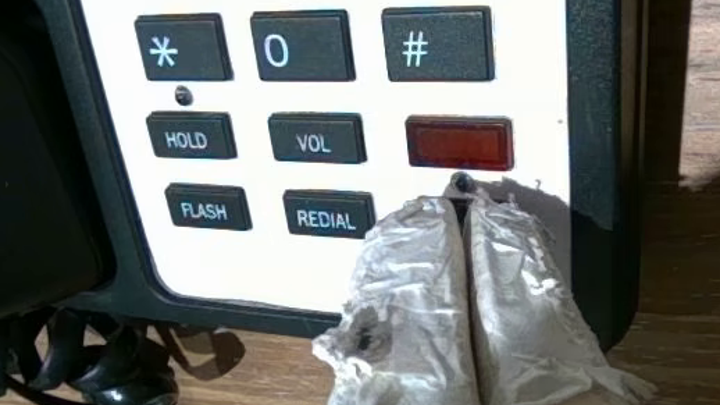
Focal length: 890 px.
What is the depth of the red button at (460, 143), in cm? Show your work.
Physical size: about 1.4 cm
Endpoints: (408, 141), (512, 145)
Size in the image = sqrt((512 - 408)^2 + (145 - 141)^2) = 104 px
Distance from the camera = focal length * physical size / size in the image = 890 * 1.4 / 104 = 12.0 cm
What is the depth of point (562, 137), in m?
0.113
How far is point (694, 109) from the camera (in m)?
0.139
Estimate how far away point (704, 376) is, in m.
0.154
